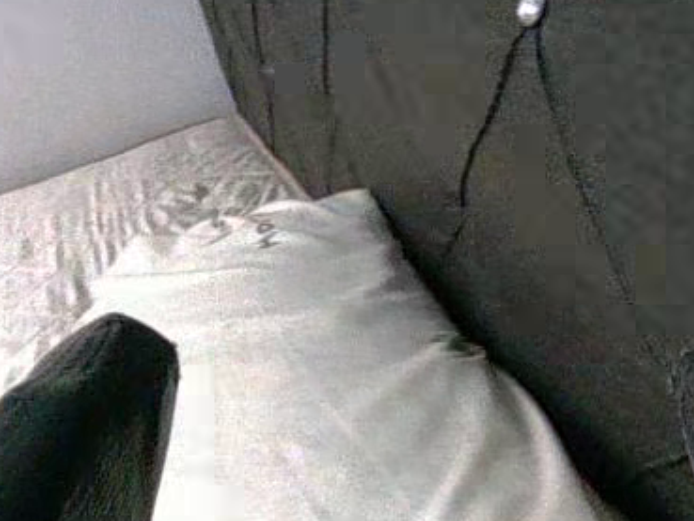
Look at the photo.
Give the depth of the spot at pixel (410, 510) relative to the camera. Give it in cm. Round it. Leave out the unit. 36
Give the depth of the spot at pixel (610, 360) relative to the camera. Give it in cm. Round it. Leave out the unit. 42
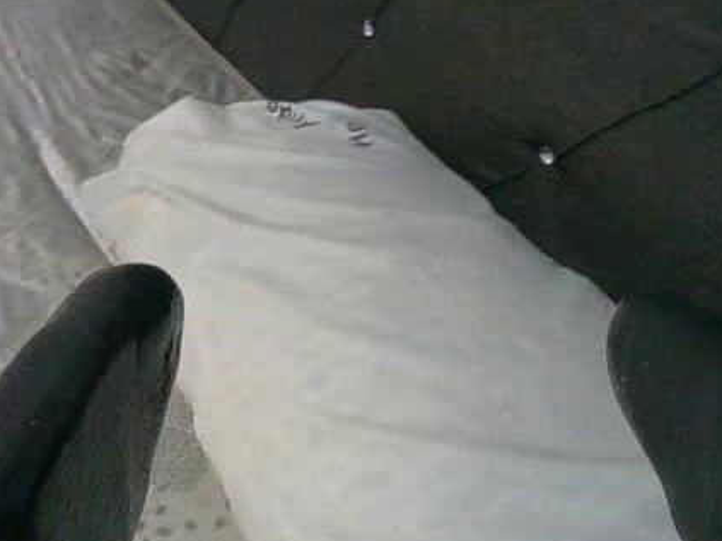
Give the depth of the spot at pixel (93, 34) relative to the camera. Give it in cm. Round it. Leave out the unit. 104
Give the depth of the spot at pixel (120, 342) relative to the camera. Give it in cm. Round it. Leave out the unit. 8
